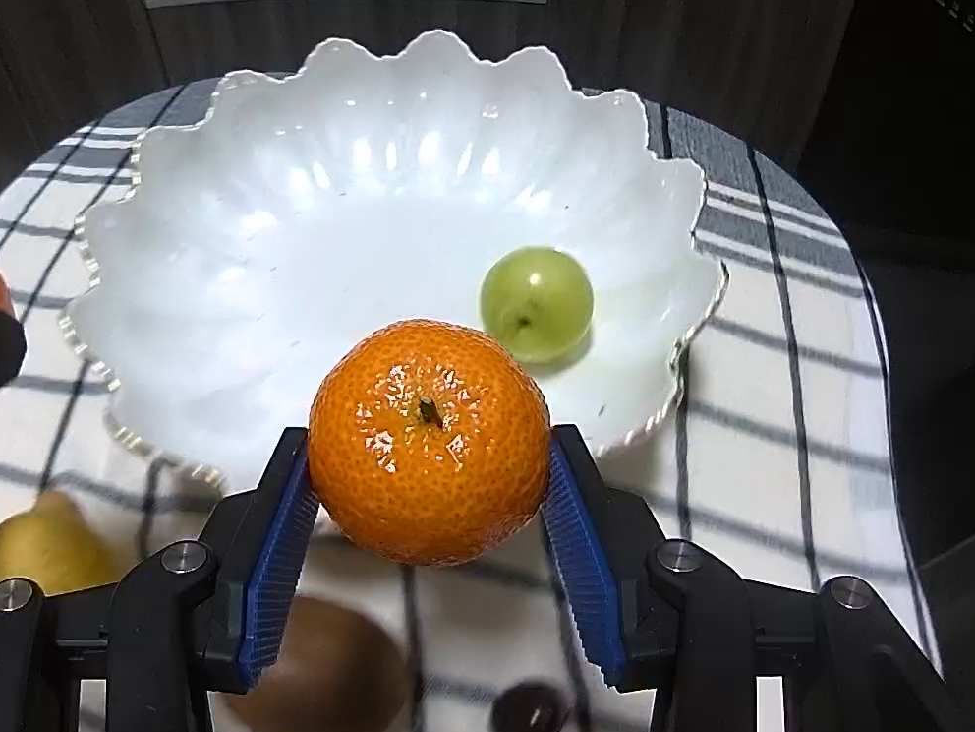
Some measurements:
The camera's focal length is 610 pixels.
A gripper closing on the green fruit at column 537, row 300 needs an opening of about 0.05 m.
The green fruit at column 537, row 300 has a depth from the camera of 0.24 m.
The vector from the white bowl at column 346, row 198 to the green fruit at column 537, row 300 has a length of 0.15 m.
